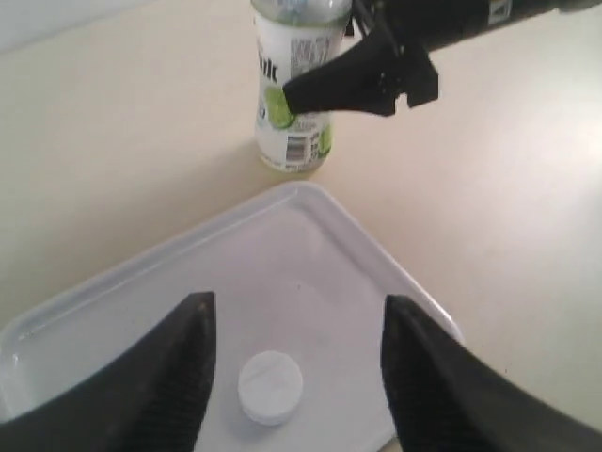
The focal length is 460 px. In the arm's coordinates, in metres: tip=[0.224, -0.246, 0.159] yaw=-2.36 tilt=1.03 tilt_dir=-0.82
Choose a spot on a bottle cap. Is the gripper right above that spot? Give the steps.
Bottle cap: at (270, 386)
Going straight down, the gripper lands: below the image
Offset right in the image ≈ -0.009 m
Offset up in the image ≈ 0.037 m
Image right, in the arm's axes = (cos(yaw), sin(yaw)) = (cos(-2.36), sin(-2.36)) = (-0.710, -0.704)
Image up, in the arm's axes = (-sin(yaw), cos(yaw)) = (0.704, -0.710)
Move = offset right × image right + offset up × image up = -0.009 × (-0.710, -0.704) + 0.037 × (0.704, -0.710) = (0.032, -0.020) m
Target = tip + move = (0.224, -0.246) + (0.032, -0.020) = (0.256, -0.266) m
Length of the move = √(0.032² + (-0.020)²) = 0.038 m
Lined up (within 0.02 m)? 0.038 ≥ 0.02, so no
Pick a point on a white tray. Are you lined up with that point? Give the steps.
White tray: at (310, 245)
Going straight down, the gripper lands: below the image
Offset right in the image ≈ 0.016 m
Offset up in the image ≈ 0.139 m
Image right, in the arm's axes = (cos(yaw), sin(yaw)) = (cos(-2.36), sin(-2.36)) = (-0.710, -0.704)
Image up, in the arm's axes = (-sin(yaw), cos(yaw)) = (0.704, -0.710)
Move = offset right × image right + offset up × image up = 0.016 × (-0.710, -0.704) + 0.139 × (0.704, -0.710) = (0.086, -0.110) m
Target = tip + move = (0.224, -0.246) + (0.086, -0.110) = (0.310, -0.356) m
Length of the move = √(0.086² + (-0.110)²) = 0.140 m
Lined up (within 0.02 m)? 0.140 ≥ 0.02, so no
